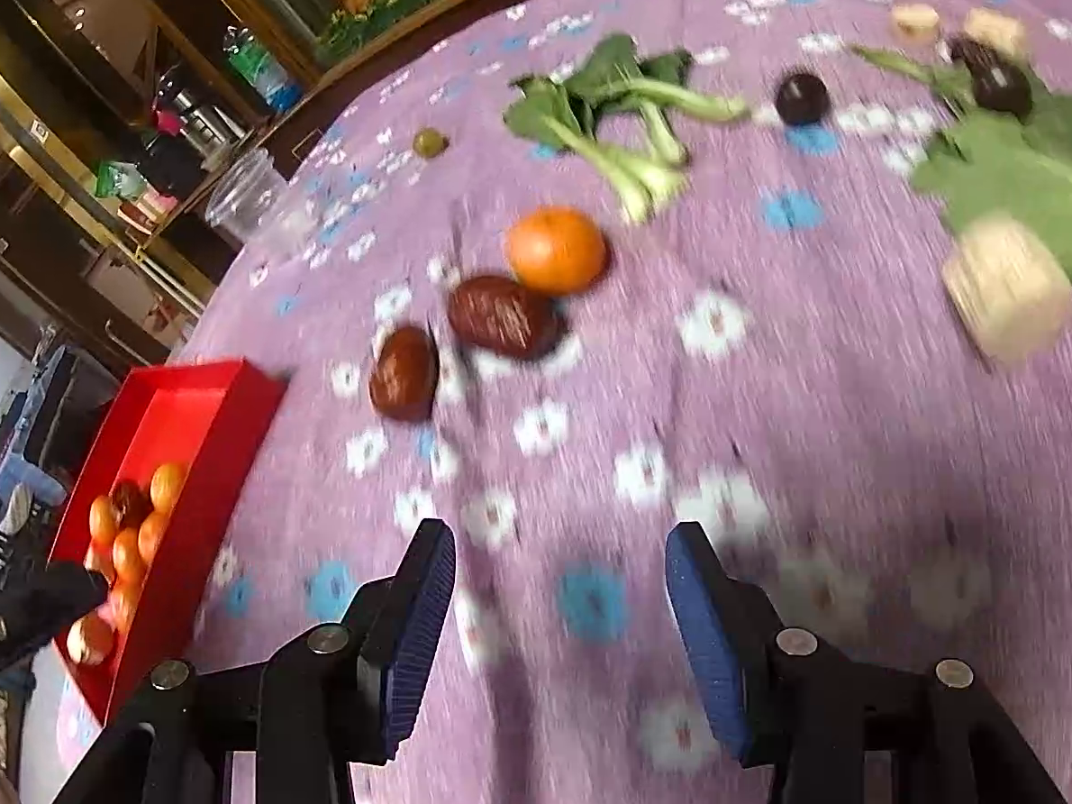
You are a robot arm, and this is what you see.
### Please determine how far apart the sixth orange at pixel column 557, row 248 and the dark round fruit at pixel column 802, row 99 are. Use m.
0.130 m

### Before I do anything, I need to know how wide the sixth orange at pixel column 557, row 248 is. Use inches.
1.4 in

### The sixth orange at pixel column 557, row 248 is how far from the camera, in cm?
19.9 cm

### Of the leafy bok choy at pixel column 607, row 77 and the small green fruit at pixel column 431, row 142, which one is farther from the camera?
the small green fruit

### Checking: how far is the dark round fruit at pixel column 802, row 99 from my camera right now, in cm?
19.9 cm

